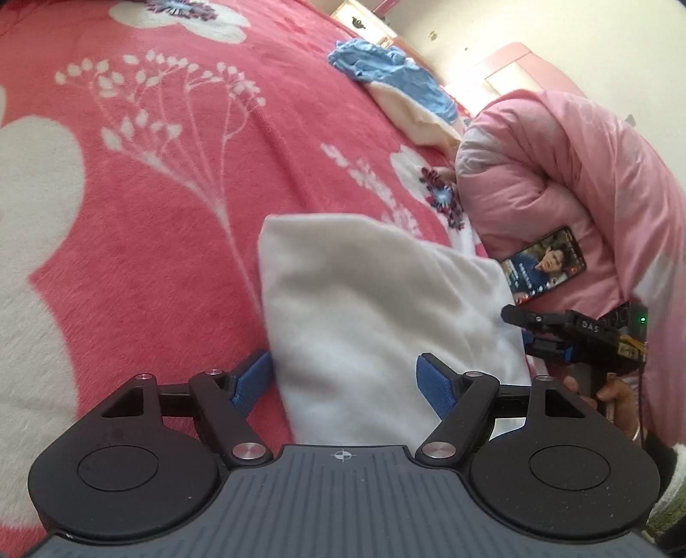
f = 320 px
| depth reading for point (99, 407) | 7 centimeters |
| straight-line distance point (250, 187) to point (606, 277) | 49 centimeters |
| which nearer point (606, 277) vs point (162, 204) | Point (162, 204) |
